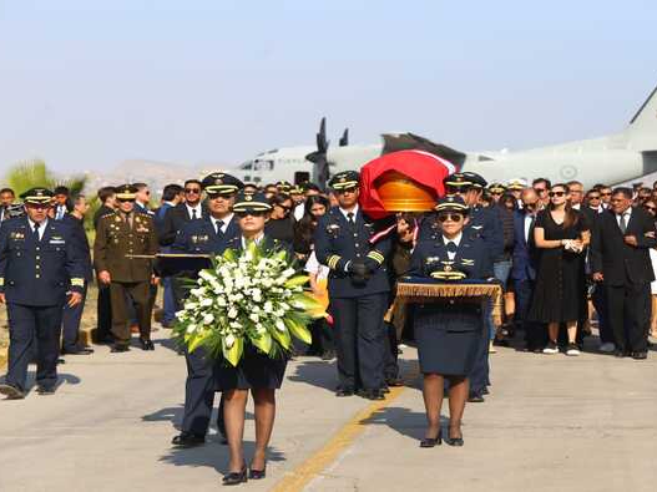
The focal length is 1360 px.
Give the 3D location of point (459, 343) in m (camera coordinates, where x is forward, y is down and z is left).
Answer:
(9.66, 0.69, -0.93)

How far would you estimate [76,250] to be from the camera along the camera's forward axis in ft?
43.3

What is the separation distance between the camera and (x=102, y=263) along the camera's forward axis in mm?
16587

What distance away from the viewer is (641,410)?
11276 mm

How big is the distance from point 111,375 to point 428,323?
5.46 meters

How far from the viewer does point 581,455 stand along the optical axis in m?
9.14

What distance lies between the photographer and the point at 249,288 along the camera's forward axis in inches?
318

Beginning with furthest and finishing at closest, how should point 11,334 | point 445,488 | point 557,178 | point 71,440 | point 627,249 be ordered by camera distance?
point 557,178 → point 627,249 → point 11,334 → point 71,440 → point 445,488

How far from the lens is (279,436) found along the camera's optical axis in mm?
10090

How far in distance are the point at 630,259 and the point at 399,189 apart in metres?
5.40

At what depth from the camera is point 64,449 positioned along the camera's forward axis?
32.0ft

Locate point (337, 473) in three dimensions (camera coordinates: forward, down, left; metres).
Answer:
(8.53, 1.43, -0.05)

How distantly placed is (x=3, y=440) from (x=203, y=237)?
2145mm

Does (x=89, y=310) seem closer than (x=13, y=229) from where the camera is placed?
No

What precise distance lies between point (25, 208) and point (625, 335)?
23.2 ft

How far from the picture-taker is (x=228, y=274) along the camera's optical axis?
8134mm

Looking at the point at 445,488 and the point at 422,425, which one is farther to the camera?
the point at 422,425

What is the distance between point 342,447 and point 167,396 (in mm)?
3431

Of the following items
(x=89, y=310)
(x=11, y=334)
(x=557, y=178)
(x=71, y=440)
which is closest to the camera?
(x=71, y=440)

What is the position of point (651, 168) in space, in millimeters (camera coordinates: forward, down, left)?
(46278, -2639, -11020)

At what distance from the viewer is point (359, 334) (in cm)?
1244

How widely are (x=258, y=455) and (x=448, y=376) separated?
1.83 metres
